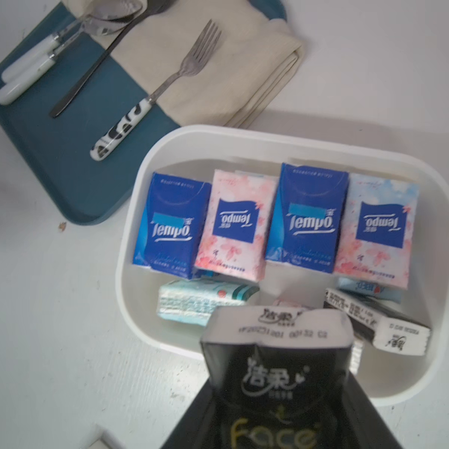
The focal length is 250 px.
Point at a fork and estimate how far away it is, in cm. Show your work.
Location: (199, 55)
Edge pixels: (97, 161), (219, 30)
Apparent size = √((219 − 97)² + (161 − 30)²) = 179 px
Real size ≈ 18.5 cm
Depth = focal length × real size / apparent size = 250 × 18.5 / 179 = 25.8 cm
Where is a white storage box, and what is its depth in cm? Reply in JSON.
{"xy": [199, 148], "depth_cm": 22.1}
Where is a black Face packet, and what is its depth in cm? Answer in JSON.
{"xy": [286, 365], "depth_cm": 6.4}
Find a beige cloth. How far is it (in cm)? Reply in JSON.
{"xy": [254, 63], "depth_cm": 24.9}
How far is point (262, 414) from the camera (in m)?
0.068
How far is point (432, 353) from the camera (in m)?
0.170
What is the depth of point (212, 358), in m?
0.066
